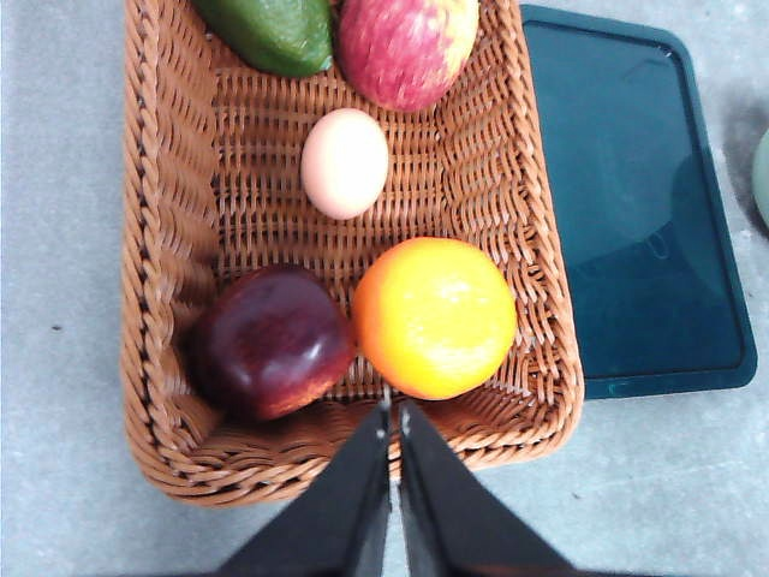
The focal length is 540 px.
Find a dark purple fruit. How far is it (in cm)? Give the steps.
Position in the image: (270, 341)
Edges: (207, 397), (329, 295)
Size in the image = √((329 − 207)² + (397 − 295)²) = 159 px
Real size ≈ 6.5 cm
Distance from the camera = focal length × real size / size in the image = 540 × 6.5 / 159 = 22.1 cm
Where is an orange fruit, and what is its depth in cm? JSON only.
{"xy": [435, 316], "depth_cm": 23.9}
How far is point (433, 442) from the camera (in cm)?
10.4
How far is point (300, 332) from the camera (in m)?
0.218
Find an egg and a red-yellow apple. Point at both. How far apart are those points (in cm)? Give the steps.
Egg: pixel (345, 162), depth ≈ 26.5 cm
Red-yellow apple: pixel (405, 48), depth ≈ 26.7 cm
Difference across the image ≈ 6.3 cm
Depth difference = 26.7 − 26.5 = 0.2 cm
Distance = √(difference across the image² + depth difference²) = √(6.3² + 0.2²) = 6.3 cm
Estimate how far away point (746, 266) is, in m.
0.405
